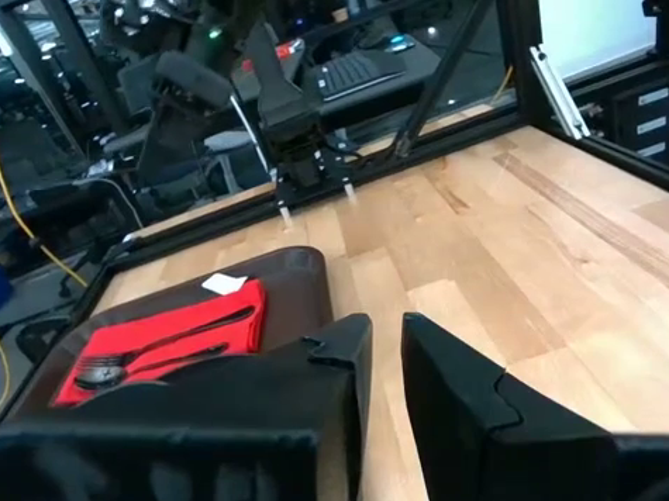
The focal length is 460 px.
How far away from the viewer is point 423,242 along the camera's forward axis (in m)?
0.521

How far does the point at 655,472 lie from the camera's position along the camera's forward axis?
0.115ft

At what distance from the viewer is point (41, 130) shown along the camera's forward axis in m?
3.074

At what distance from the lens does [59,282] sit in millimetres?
3185

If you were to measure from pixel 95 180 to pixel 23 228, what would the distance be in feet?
1.126

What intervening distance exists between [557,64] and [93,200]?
1985mm

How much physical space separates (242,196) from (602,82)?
0.605 metres

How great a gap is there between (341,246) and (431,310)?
0.596 ft

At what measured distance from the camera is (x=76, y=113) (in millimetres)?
3174

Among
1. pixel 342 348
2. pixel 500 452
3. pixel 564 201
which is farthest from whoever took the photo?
pixel 564 201

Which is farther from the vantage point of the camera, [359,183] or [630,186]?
[359,183]

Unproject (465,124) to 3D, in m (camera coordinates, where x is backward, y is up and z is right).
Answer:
(-0.735, 0.202, 0.210)

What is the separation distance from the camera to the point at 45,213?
181.8cm

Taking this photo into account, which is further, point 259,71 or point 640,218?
point 259,71

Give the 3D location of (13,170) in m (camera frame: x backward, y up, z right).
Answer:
(-2.994, 0.532, -2.147)

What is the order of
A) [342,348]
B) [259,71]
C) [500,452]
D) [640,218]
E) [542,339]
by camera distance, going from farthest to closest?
[259,71], [640,218], [542,339], [342,348], [500,452]

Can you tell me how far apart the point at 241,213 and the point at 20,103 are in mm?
3292

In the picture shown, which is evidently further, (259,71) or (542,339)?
(259,71)

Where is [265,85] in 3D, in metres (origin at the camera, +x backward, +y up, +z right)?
(-0.645, 0.234, -0.098)

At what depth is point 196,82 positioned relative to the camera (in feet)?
1.151

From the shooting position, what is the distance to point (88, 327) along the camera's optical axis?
572 mm

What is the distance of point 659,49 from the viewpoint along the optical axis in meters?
0.698

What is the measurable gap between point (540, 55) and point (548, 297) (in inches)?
16.58
